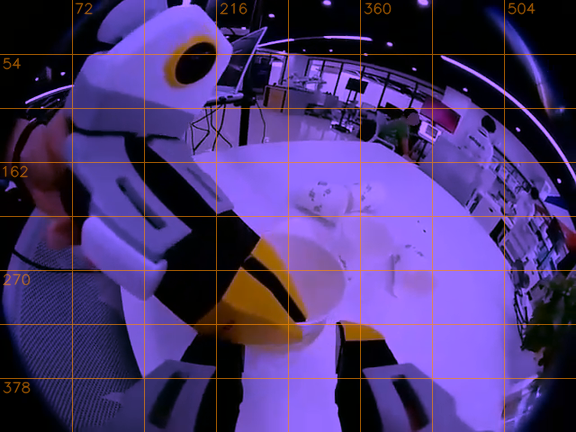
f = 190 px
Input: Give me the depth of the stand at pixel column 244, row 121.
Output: 62.0 cm.
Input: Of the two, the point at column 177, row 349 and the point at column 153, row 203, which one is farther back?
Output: The point at column 177, row 349.
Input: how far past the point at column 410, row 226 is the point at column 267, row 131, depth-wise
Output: 231.1 cm.
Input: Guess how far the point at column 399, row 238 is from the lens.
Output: 34.8 cm.
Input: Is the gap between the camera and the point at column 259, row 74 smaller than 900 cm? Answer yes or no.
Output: Yes.
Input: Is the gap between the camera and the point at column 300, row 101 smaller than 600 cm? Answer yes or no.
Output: Yes.
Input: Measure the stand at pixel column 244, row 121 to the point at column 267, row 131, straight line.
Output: 238.1 cm.
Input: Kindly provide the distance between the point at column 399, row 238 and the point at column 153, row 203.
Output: 40.6 cm.
